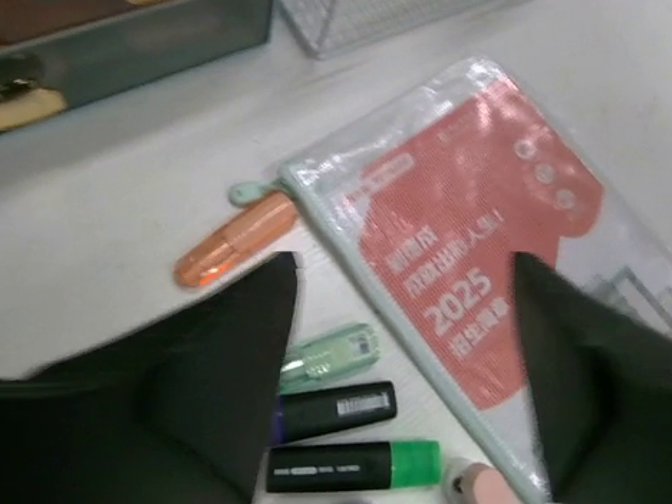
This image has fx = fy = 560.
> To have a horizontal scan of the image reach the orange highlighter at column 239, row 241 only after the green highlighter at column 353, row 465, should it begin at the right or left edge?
Right.
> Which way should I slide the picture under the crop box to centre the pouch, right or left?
Left.
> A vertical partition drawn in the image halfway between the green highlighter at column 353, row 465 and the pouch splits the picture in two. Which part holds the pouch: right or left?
Right.
